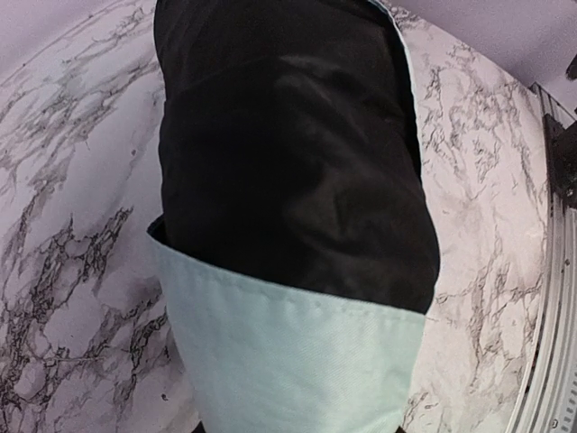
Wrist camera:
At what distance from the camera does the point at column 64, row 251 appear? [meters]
0.195 meters
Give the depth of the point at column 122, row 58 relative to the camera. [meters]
0.288 meters
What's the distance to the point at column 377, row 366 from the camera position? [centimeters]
6.1 centimeters
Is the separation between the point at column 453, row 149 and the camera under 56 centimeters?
Yes
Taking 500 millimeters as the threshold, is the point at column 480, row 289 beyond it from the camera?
No
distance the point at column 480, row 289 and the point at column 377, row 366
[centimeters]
23.6 centimeters
